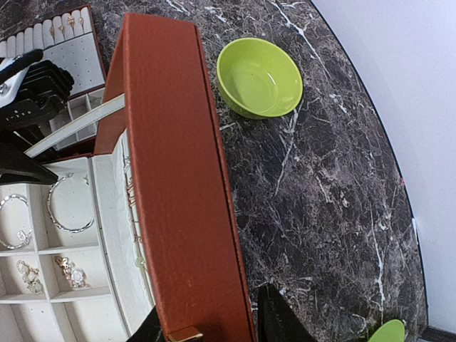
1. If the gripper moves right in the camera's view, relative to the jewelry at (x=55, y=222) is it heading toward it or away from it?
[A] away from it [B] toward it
A
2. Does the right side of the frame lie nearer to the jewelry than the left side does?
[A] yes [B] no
B
